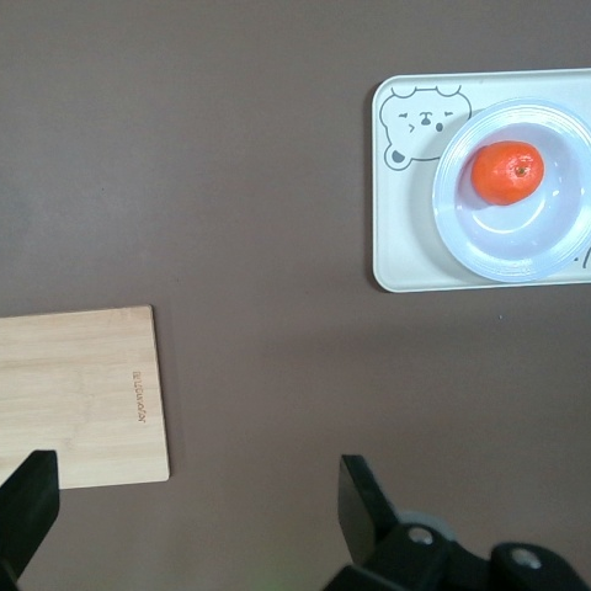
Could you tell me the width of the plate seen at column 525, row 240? 22.5 cm.
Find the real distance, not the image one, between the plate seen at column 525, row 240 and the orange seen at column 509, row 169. 11.7 cm.
